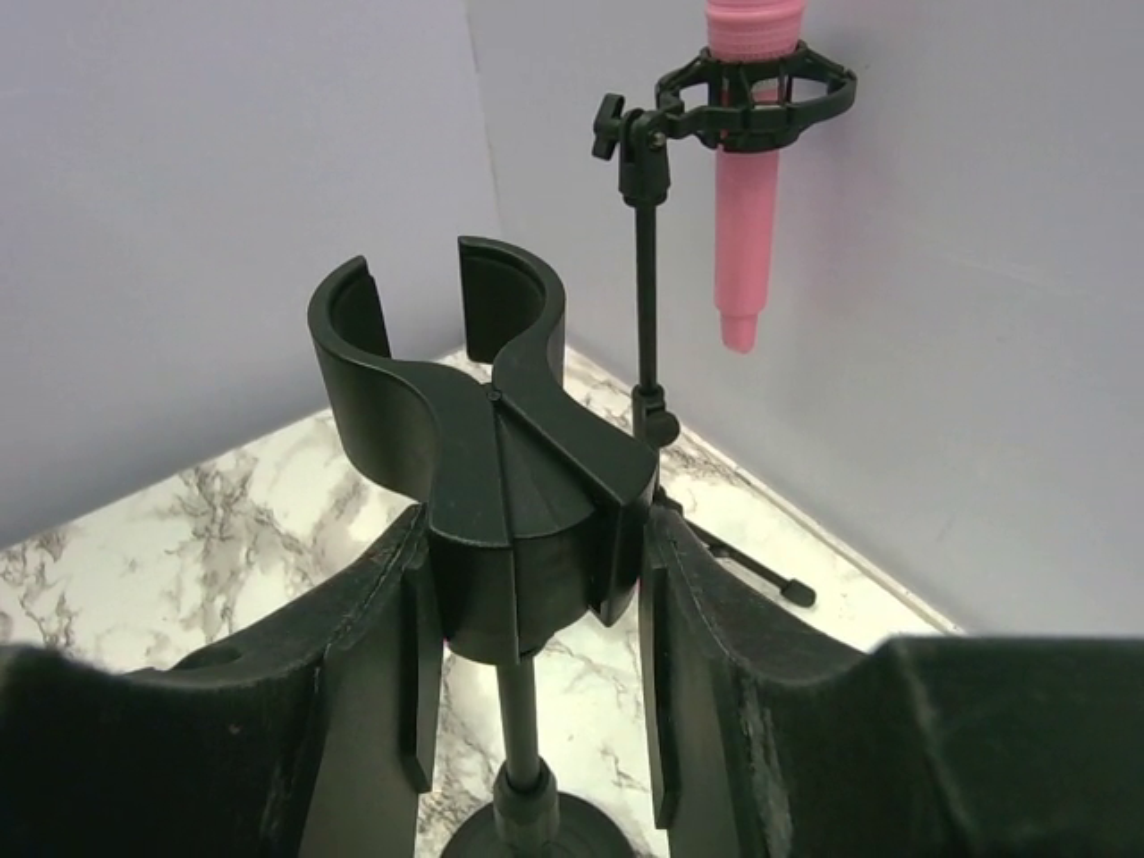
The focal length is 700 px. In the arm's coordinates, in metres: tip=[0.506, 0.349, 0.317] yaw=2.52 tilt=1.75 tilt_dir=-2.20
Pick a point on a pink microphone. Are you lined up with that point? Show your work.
Pink microphone: pixel (748, 31)
Going straight down, the gripper lands at: (548, 525)
Offset right in the image ≈ 0.088 m
Offset up in the image ≈ 0.260 m
Image right, in the arm's axes = (cos(yaw), sin(yaw)) = (cos(2.52), sin(2.52)) = (-0.813, 0.582)
Image up, in the arm's axes = (-sin(yaw), cos(yaw)) = (-0.582, -0.813)
Move = offset right × image right + offset up × image up = 0.088 × (-0.813, 0.582) + 0.260 × (-0.582, -0.813) = (-0.223, -0.160) m
Goal = tip + move = (0.506, 0.349) + (-0.223, -0.160) = (0.283, 0.189) m
Distance to move = √((-0.223)² + (-0.160)²) = 0.274 m
Lined up (within 0.02 m)? 0.274 ≥ 0.02, so no
